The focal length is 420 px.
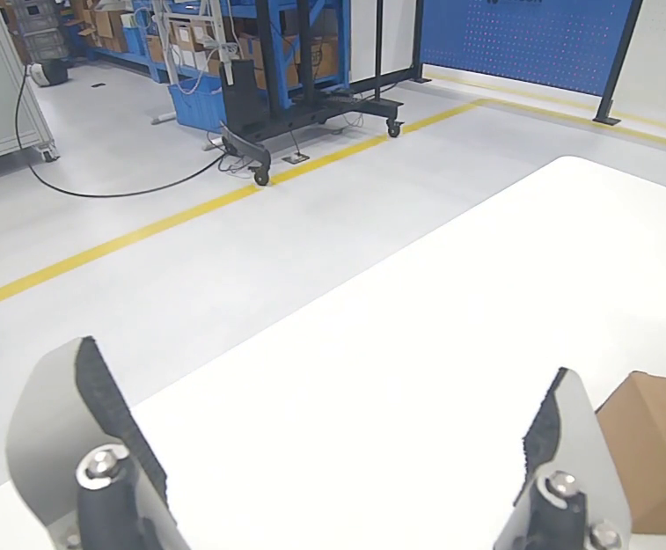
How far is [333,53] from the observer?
295.8cm

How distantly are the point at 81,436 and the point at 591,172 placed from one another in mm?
836

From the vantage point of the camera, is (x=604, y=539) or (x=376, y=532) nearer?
(x=604, y=539)

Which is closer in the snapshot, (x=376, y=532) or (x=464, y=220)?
(x=376, y=532)

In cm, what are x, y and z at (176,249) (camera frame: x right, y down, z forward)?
(-61.2, -9.9, 168.7)

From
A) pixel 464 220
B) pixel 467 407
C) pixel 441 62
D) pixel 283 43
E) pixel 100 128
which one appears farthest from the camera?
pixel 441 62

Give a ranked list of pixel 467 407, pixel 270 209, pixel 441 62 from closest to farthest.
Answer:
pixel 467 407
pixel 270 209
pixel 441 62

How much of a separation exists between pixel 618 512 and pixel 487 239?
1.677 ft

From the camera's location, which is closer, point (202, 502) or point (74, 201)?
point (202, 502)

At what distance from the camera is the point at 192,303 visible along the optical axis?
1.410m

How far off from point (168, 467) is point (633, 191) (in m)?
0.760

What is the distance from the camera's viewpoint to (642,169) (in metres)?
2.239

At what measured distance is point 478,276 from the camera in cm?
49.3

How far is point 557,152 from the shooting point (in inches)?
95.87

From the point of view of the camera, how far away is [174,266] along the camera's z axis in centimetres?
159.6

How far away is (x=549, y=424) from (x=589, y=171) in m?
0.769

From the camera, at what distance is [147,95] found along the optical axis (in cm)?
356.0

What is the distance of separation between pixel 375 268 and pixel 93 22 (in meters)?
5.035

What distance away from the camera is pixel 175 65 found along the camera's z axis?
2886 millimetres

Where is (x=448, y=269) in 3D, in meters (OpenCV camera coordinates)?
(0.136, -0.006, 0.503)

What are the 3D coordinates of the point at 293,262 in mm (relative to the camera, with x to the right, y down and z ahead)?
(-146, -43, 1591)

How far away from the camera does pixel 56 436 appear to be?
2.91 inches

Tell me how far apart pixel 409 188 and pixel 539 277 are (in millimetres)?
1635
